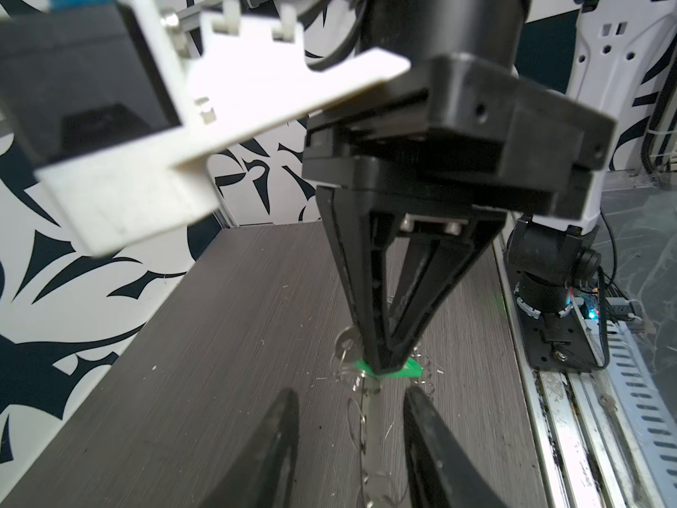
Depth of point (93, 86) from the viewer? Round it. Approx. 0.06m
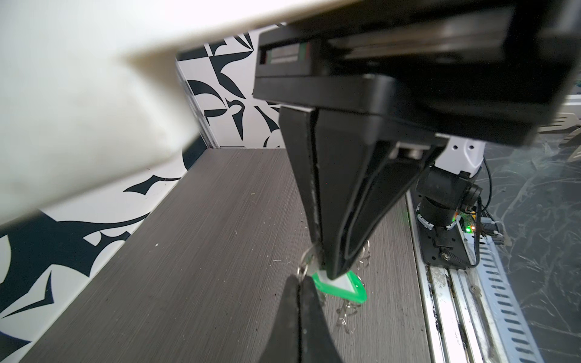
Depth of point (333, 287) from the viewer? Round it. Approx. 0.11m
